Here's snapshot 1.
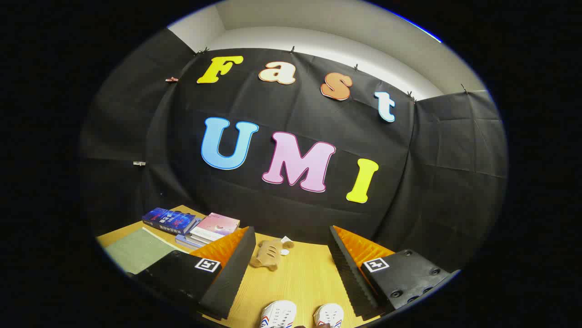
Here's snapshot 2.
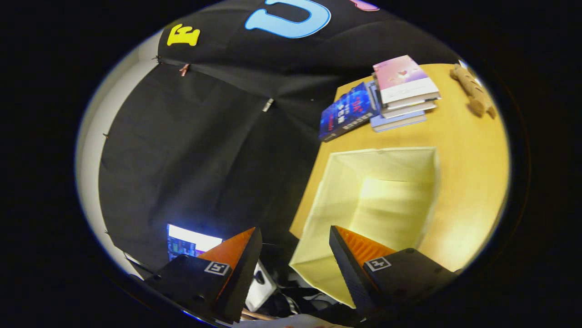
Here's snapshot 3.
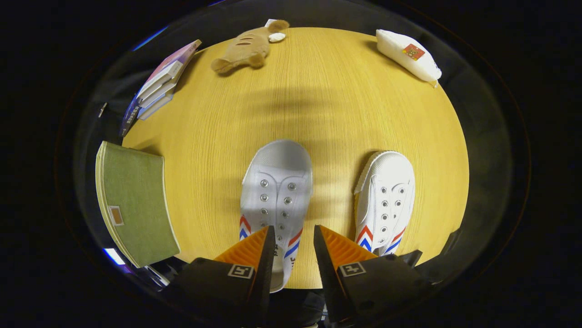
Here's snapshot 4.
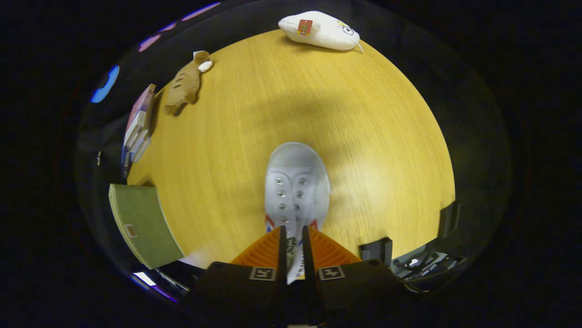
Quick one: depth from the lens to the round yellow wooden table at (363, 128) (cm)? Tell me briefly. Roughly 20.5 centimetres from the viewpoint.
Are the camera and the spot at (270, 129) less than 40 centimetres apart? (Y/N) Y
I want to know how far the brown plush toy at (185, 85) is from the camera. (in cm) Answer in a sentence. I'd estimate 24.3 centimetres.
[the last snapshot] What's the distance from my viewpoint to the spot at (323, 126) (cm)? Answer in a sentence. That's 21.8 centimetres.
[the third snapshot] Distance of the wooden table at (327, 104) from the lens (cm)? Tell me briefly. Roughly 21.8 centimetres from the viewpoint.
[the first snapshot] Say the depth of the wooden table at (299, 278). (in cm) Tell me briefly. 43.1 centimetres from the camera.
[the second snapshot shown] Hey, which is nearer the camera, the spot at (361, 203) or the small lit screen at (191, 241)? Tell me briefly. Going with the spot at (361, 203).
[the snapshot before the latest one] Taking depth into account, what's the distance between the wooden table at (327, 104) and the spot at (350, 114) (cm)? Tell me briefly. Looks like 4.1 centimetres.
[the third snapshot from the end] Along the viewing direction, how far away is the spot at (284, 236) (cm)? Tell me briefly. Around 89.0 centimetres.
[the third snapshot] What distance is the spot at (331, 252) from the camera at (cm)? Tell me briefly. 9.5 centimetres.
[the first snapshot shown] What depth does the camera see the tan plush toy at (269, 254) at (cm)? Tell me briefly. Close to 49.6 centimetres.
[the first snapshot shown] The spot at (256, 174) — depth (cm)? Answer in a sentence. The depth is 82.7 centimetres.
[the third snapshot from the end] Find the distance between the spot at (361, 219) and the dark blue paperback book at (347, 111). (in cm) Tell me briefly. approx 38.8 centimetres
